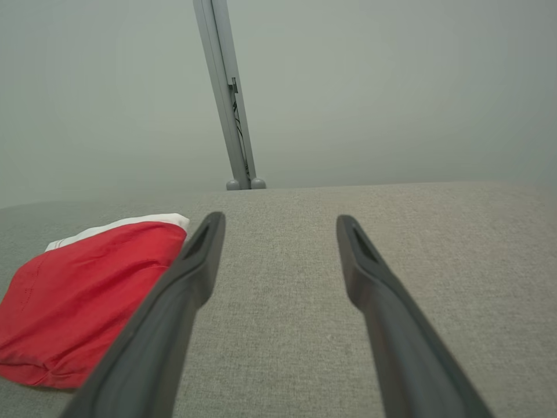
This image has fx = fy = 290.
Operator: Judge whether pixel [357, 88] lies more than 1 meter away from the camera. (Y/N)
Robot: N
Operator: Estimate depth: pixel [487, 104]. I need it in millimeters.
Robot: about 585 millimeters
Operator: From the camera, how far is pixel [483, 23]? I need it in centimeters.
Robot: about 50.7 centimeters
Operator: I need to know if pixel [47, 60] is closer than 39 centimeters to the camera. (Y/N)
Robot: N
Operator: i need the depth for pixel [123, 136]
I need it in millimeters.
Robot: about 741 millimeters
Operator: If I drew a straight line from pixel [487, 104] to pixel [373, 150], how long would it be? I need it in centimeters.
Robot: about 25.3 centimeters
